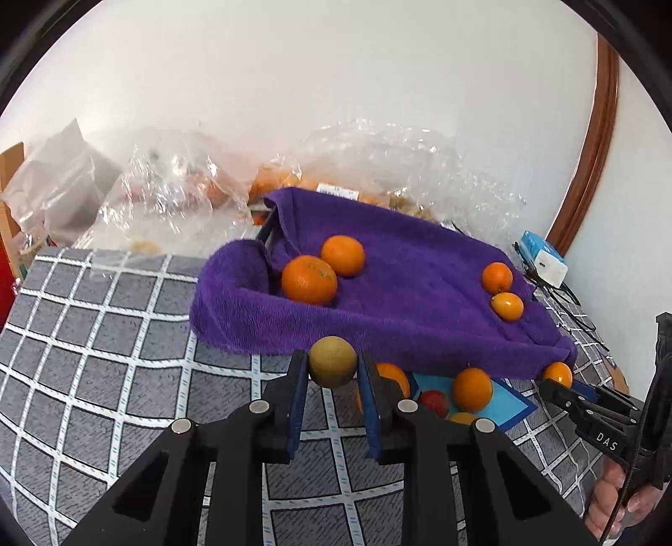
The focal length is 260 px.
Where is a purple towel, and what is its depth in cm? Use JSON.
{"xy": [416, 308], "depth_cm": 22.4}
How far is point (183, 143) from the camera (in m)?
0.23
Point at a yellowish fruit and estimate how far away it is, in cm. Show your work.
Pixel: (332, 357)
Edges: (332, 336), (332, 388)
Span in pixels = 388 - 336 = 52 px
Real span ~ 2.3 cm
Distance from the camera = focal length * real span / span in pixels = 260 * 2.3 / 52 = 11.5 cm
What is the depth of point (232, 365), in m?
0.14
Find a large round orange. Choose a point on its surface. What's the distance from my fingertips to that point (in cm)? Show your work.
Where the fingertips would meet: at (331, 358), depth ~ 13.1 cm
Large round orange: at (309, 279), depth ~ 17.7 cm
Forward = object depth - fingertip depth = 17.7 - 13.1 = 4.6 cm
Right of the fingertips ~ -1.5 cm
Down from the fingertips ~ -4.3 cm
Distance = sqrt(forward**2 + right**2 + down**2) = sqrt(4.6**2 + (-1.5)**2 + (-4.3)**2) = 6.5 cm
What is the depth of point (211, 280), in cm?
14.3
